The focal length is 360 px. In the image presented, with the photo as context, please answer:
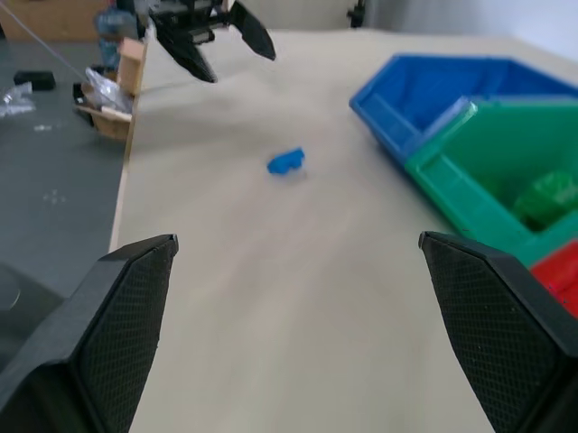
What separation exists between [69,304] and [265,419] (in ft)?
0.408

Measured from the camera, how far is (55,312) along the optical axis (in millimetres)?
61

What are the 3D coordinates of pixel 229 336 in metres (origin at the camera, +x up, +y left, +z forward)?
(-0.064, 0.029, 0.189)

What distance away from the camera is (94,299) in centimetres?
6.3

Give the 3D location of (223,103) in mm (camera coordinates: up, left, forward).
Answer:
(131, 70, 413)

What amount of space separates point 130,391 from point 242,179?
0.240m

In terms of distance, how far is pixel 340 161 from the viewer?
1.090 ft

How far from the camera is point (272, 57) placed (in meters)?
0.375

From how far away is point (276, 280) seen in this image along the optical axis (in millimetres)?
220

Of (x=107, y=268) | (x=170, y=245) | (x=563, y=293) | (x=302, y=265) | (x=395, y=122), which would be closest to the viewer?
(x=107, y=268)

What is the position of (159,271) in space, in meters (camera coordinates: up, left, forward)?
(-0.014, 0.030, 0.087)

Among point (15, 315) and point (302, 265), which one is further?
point (15, 315)

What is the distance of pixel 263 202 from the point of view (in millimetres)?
279

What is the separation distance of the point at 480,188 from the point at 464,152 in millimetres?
48

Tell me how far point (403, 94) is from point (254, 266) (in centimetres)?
25.3

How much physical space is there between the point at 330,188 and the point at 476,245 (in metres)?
0.218

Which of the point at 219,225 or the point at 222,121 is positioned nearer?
the point at 219,225

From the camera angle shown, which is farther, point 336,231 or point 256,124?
point 256,124

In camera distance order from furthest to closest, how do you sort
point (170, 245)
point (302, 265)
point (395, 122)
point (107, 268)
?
point (395, 122) > point (302, 265) > point (170, 245) > point (107, 268)

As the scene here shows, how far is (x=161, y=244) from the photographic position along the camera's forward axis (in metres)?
0.091

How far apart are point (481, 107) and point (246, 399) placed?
24.4cm

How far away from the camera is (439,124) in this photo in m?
0.270

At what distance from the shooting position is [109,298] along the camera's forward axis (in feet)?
0.207
